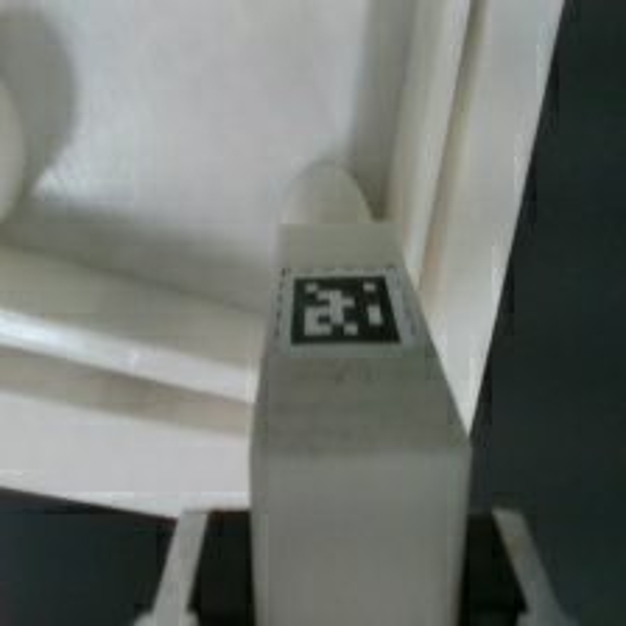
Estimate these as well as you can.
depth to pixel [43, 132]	5.4 in
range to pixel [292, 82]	5.5 in
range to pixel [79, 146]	5.5 in
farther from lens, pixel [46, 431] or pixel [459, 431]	Pixel [46, 431]
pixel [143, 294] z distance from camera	5.8 in
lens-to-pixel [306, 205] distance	5.7 in
